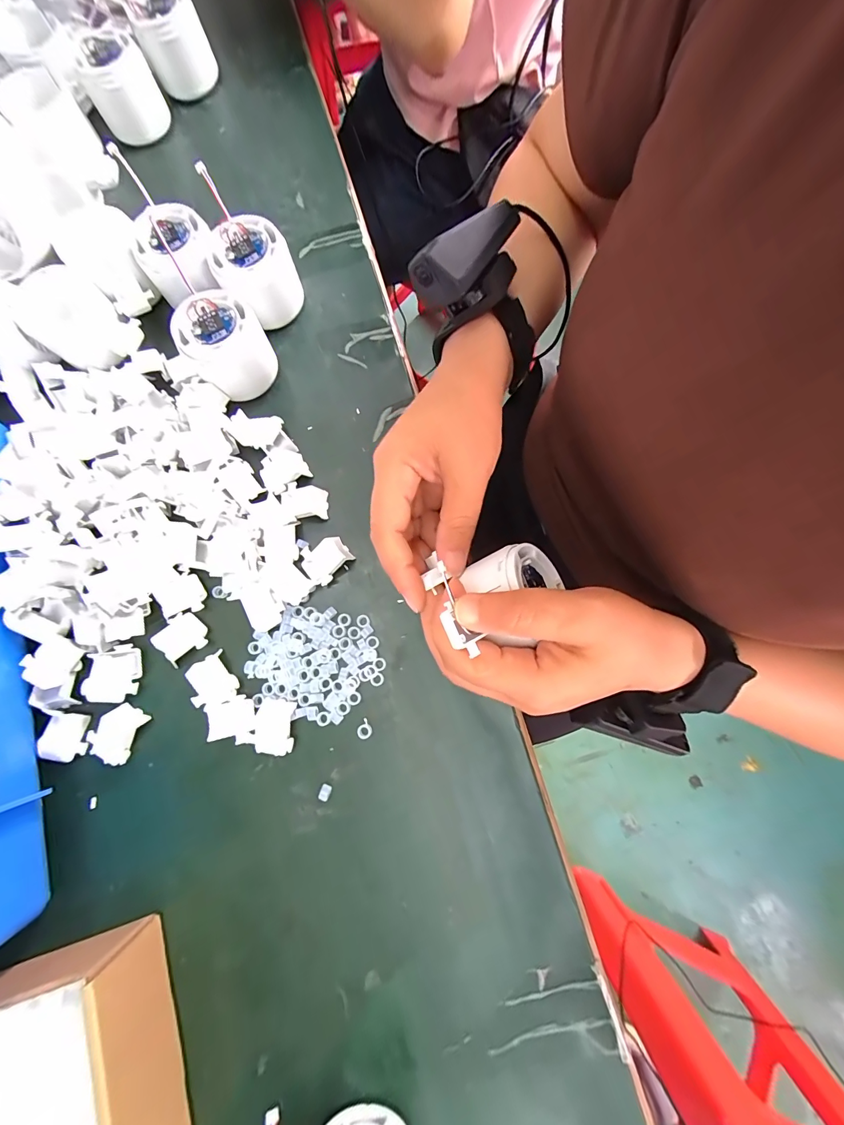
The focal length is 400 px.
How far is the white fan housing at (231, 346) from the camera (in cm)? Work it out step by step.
Endpoints: (183, 300), (271, 386)
True size: about 9.3 cm
Apparent size = sqrt((271 - 183)^2 + (386 - 300)^2) = 123 px
Depth = focal length * true size / apparent size = 400 * 9.3 / 123 = 30.2 cm
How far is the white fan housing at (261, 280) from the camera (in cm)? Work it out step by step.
Endpoints: (224, 221), (292, 322)
True size: about 9.7 cm
Apparent size = sqrt((292 - 224)^2 + (322 - 221)^2) = 122 px
Depth = focal length * true size / apparent size = 400 * 9.7 / 122 = 31.8 cm
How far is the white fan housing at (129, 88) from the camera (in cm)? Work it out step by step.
Endpoints: (92, 30), (150, 145)
True size: about 12.0 cm
Apparent size = sqrt((150 - 92)^2 + (145 - 30)^2) = 129 px
Depth = focal length * true size / apparent size = 400 * 12.0 / 129 = 37.2 cm
